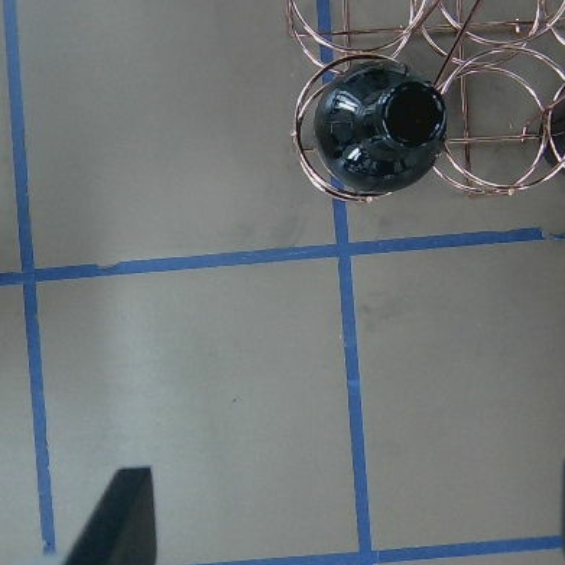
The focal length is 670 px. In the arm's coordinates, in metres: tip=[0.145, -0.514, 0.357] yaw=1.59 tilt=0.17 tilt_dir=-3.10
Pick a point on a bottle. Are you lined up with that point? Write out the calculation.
Bottle: pixel (379, 119)
Spot straight below the gripper: (324, 334)
Error right in the image ≈ 0.019 m
Error up in the image ≈ 0.109 m
Image right, in the arm's axes = (cos(yaw), sin(yaw)) = (cos(1.59), sin(1.59)) = (-0.019, 1.000)
Image up, in the arm's axes = (-sin(yaw), cos(yaw)) = (-1.000, -0.019)
Move = error right × image right + error up × image up = 0.019 × (-0.019, 1.000) + 0.109 × (-1.000, -0.019) = (-0.109, 0.017) m
Goal = tip + move = (0.145, -0.514) + (-0.109, 0.017) = (0.036, -0.497) m
Distance to move = √((-0.109)² + 0.017²) = 0.110 m
Lined up (within 0.02 m)? 0.110 ≥ 0.02, so no
